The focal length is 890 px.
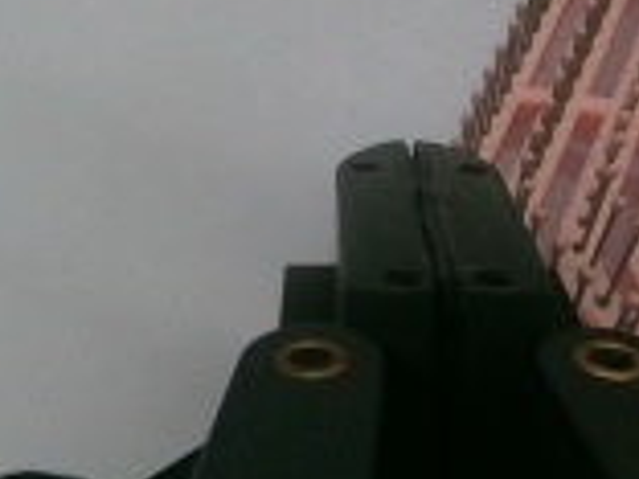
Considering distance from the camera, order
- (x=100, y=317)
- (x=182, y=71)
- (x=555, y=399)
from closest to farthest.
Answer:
1. (x=555, y=399)
2. (x=100, y=317)
3. (x=182, y=71)

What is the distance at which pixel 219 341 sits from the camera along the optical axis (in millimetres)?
132

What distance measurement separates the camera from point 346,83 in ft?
0.50

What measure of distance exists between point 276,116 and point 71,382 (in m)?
0.06

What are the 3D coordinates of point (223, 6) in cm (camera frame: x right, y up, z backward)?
(-1.8, 4.3, -16.3)

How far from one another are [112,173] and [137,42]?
28 mm

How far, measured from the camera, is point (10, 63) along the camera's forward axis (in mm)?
159

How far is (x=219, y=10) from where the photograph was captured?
0.16 m

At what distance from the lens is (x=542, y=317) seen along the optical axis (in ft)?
0.26

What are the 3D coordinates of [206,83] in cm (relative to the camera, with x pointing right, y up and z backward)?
(-2.0, 2.7, -15.5)

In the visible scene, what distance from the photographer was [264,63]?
0.514 feet

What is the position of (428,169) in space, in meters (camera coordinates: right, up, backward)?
(0.013, 0.008, -0.105)

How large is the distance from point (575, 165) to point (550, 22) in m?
0.04

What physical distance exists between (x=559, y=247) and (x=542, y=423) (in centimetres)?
5.0

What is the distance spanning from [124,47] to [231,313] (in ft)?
0.19

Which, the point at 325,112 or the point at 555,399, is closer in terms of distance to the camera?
the point at 555,399

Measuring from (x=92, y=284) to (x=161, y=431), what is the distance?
0.03 m

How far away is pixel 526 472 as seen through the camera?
0.254ft

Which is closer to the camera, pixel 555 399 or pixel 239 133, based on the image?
pixel 555 399

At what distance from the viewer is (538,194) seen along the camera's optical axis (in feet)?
0.42

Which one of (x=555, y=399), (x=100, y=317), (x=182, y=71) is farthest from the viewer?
(x=182, y=71)

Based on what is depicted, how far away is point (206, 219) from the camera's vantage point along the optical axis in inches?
5.58
